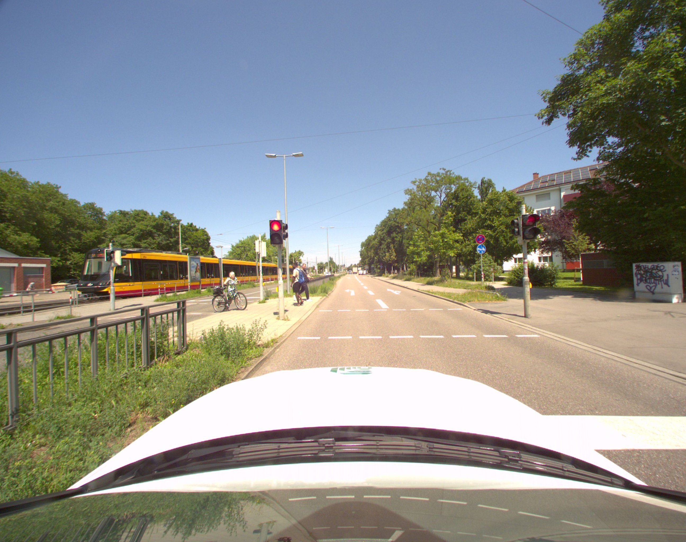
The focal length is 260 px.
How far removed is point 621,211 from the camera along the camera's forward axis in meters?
10.8

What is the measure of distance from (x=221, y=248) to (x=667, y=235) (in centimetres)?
2755

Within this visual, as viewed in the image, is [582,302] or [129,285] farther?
[129,285]

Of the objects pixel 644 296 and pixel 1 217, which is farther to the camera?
pixel 1 217

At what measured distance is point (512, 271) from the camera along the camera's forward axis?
1844 centimetres

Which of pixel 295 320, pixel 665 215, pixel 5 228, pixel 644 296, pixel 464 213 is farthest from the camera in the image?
pixel 5 228

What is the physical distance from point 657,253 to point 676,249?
1.41 meters

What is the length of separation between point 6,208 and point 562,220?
270ft

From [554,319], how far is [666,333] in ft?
6.52

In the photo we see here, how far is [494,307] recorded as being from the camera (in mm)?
9479

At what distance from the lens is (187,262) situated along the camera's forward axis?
22756 millimetres

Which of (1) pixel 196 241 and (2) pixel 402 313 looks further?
(1) pixel 196 241

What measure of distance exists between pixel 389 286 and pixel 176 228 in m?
51.9

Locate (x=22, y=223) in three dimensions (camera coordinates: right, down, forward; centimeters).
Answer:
(-5636, -788, 4446)

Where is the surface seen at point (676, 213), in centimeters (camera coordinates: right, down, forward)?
(1194, -199, 933)

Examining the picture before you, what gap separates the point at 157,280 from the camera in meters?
19.1

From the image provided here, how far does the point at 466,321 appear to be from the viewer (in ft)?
24.1

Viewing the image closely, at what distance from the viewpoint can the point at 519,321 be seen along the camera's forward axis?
732cm

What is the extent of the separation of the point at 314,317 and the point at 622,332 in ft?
24.9

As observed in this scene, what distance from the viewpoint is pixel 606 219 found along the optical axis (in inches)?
453

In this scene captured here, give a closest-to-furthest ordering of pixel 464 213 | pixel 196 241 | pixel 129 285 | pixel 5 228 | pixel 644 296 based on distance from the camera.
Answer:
pixel 644 296 < pixel 129 285 < pixel 464 213 < pixel 5 228 < pixel 196 241

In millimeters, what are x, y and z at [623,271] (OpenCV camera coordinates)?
(12609, 97, 11751)

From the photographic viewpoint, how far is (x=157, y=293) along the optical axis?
1904cm
